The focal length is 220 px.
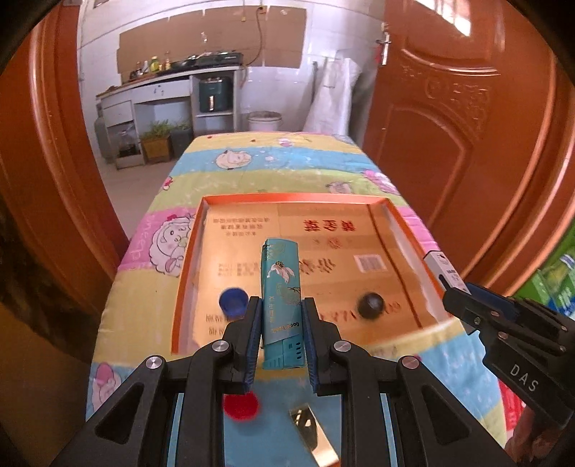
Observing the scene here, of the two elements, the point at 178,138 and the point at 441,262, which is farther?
the point at 178,138

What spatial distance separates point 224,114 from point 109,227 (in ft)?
5.152

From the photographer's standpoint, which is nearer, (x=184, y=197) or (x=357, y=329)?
(x=357, y=329)

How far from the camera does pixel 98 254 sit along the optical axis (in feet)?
0.705

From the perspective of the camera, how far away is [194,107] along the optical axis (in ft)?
4.384

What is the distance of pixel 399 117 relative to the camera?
2.309 feet

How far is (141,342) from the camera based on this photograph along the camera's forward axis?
180 mm

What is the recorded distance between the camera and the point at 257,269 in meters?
0.254

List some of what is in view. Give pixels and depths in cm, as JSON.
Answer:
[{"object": "round red cap", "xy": [240, 405], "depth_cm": 14.9}, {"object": "teal lighter", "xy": [281, 305], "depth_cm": 11.8}, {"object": "shallow orange-rimmed cardboard tray", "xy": [288, 196], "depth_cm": 32.2}, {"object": "pastel cartoon-print cloth", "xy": [222, 172], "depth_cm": 42.4}]

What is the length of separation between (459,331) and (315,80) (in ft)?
6.967

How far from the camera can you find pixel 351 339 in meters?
0.204

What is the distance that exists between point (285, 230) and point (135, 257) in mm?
215

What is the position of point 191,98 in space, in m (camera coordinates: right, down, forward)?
(-0.666, -1.065, 1.245)

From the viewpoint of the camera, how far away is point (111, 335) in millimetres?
177

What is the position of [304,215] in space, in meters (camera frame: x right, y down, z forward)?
(0.030, -0.044, 0.316)

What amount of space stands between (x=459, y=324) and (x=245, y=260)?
0.974 feet

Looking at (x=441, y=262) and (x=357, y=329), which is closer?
(x=441, y=262)

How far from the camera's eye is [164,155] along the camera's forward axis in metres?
1.506
